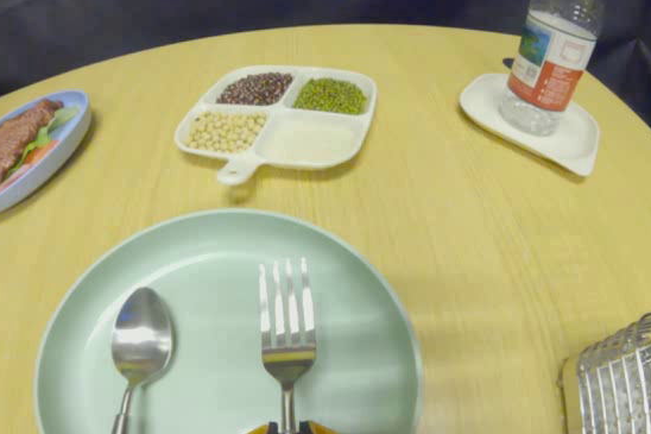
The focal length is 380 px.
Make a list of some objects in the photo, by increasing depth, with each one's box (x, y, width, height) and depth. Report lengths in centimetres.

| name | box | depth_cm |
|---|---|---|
| white divided dish | [460, 73, 140, 104] | 27.4 |
| white divided dish | [175, 65, 203, 120] | 28.3 |

